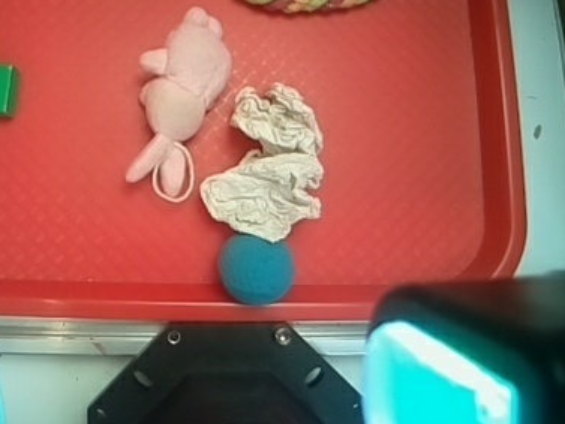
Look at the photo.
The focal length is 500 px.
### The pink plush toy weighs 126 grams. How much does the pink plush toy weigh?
126 grams

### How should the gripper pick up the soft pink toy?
Gently, around its body

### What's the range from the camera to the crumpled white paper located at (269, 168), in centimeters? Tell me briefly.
That's 26.6 cm.

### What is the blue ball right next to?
The crumpled off-white material

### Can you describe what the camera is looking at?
A red tray seen from above holds a pink plush toy, some crumpled off-white material, a blue ball and a green block at the left edge. Part of a woven, multicoloured item shows at the top. Black gripper parts and a bright cyan glow are at the bottom of the view.

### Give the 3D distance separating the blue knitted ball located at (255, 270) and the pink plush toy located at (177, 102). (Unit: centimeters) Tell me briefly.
It comes to 9.9 cm.

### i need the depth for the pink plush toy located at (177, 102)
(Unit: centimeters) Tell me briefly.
25.5 cm, roughly.

